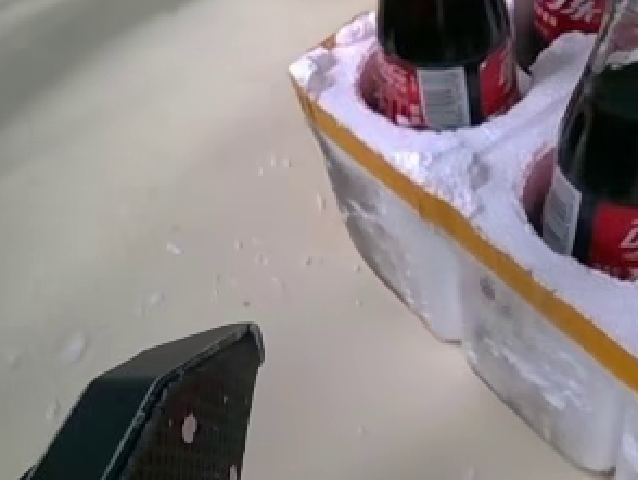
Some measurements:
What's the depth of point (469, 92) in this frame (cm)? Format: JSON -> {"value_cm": 29.1}
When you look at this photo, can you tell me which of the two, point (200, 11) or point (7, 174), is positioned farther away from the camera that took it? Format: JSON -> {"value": "point (200, 11)"}
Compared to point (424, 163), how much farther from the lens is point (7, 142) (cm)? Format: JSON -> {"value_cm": 20.6}
